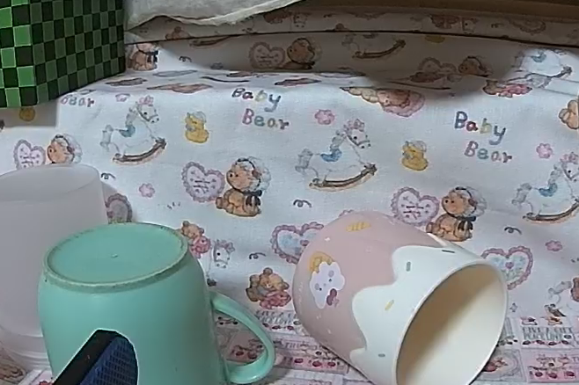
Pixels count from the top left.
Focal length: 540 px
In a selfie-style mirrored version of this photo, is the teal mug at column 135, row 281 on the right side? Yes
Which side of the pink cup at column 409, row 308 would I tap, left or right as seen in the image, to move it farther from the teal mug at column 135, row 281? Left
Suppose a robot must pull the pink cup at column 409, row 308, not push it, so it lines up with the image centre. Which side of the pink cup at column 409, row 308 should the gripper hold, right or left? Left
